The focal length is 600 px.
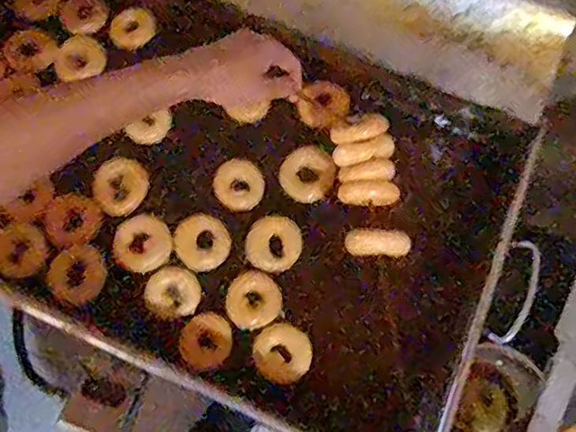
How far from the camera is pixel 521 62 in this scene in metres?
0.782

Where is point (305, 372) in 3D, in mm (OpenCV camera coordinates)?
(22, 198, 800)

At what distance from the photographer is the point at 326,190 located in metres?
0.854

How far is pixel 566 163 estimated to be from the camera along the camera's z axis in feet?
2.552

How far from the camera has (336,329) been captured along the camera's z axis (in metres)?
0.807

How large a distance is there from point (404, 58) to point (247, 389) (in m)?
0.495

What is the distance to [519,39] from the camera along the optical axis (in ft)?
2.536

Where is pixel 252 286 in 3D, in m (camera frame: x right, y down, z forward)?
(-0.048, 0.093, 0.827)

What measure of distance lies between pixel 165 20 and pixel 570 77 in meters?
0.594

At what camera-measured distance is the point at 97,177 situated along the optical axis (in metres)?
0.848

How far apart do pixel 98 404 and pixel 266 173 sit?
410mm

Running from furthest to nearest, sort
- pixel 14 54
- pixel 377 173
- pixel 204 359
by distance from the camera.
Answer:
pixel 14 54
pixel 204 359
pixel 377 173

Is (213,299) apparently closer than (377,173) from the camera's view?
No

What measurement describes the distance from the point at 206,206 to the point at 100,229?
147 millimetres

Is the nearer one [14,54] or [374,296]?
[374,296]

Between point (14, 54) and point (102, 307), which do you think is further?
point (14, 54)

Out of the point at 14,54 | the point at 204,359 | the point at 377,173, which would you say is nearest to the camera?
the point at 377,173

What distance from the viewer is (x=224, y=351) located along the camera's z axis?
0.806 meters

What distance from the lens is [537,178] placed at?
78.6 cm

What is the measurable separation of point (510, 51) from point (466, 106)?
3.68 inches

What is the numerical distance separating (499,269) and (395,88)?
293mm

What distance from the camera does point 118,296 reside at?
82.3 centimetres

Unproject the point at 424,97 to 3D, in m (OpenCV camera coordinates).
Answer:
(0.194, -0.169, 0.842)
